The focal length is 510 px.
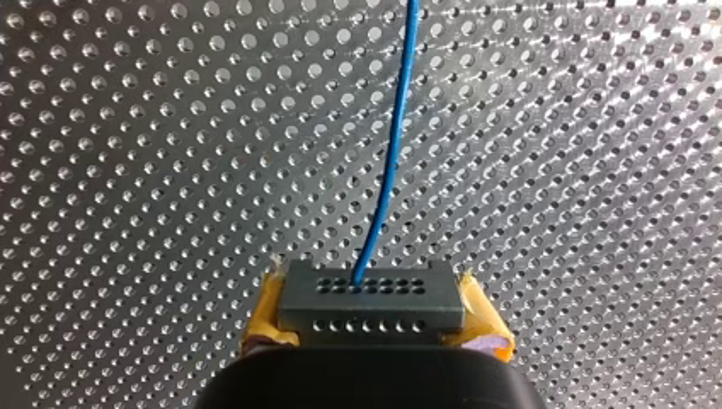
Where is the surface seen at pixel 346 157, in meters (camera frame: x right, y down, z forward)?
(-0.012, -0.044, 0.366)

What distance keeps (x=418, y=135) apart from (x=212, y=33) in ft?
0.49

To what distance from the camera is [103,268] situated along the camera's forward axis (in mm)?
395

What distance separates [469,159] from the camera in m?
0.37

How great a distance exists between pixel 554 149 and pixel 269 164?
0.20 m

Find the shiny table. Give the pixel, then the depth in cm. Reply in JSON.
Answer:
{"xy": [128, 171], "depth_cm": 36.1}

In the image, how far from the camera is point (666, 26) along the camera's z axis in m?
0.34

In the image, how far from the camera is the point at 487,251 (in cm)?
40.5

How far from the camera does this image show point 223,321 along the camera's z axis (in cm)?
42.3

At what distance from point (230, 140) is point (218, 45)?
63 millimetres

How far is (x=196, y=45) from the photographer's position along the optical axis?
1.070 ft

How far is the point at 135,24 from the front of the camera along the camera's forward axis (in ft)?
1.05

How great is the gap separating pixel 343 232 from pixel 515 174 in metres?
0.14

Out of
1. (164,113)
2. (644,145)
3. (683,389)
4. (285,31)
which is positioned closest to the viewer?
(285,31)

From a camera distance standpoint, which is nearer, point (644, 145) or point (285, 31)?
point (285, 31)

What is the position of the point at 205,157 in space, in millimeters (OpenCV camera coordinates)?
(-111, -43, 359)

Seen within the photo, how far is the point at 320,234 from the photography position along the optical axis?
39.0 cm

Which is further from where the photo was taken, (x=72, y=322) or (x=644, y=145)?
(x=72, y=322)
